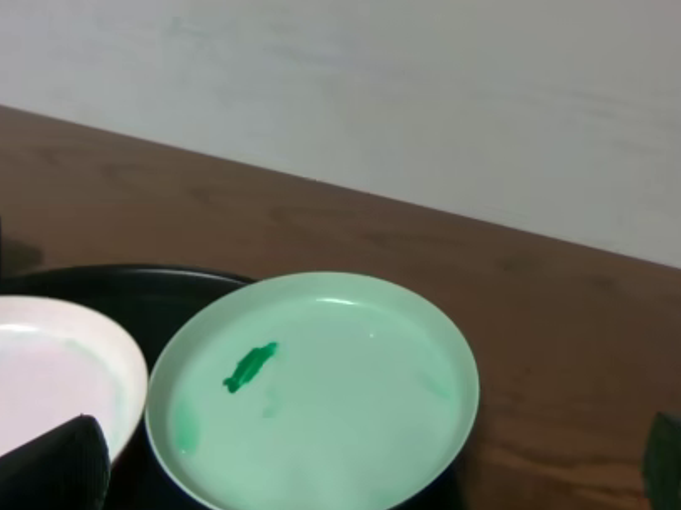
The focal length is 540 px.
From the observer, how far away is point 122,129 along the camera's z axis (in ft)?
2.27

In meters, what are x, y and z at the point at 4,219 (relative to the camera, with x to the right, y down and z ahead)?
(-0.293, -0.031, 0.485)

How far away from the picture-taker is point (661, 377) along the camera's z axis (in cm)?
39.8

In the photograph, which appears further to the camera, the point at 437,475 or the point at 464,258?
the point at 464,258

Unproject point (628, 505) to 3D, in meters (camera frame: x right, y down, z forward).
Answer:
(0.163, 0.142, 0.296)

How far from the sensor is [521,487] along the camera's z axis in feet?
0.99

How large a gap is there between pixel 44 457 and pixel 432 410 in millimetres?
260

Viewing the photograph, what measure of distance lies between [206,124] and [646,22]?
18.40 inches

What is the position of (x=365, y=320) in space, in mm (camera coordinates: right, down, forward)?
(18, 45, 372)

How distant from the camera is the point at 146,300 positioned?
0.40 meters

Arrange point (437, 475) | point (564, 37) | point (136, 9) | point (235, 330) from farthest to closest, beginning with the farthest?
1. point (136, 9)
2. point (564, 37)
3. point (235, 330)
4. point (437, 475)

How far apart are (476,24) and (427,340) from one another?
0.32 meters

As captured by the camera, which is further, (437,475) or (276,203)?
(276,203)

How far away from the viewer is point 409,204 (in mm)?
609

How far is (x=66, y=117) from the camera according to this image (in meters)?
0.71

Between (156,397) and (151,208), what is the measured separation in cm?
26.9

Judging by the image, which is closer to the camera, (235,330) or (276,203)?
(235,330)

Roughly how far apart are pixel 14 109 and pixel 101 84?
0.15m

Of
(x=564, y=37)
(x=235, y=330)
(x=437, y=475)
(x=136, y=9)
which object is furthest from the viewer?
(x=136, y=9)

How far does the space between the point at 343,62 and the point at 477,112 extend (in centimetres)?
14.7

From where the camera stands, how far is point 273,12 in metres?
0.57

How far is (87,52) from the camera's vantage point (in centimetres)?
66.1

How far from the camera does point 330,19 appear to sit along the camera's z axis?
54.9 cm
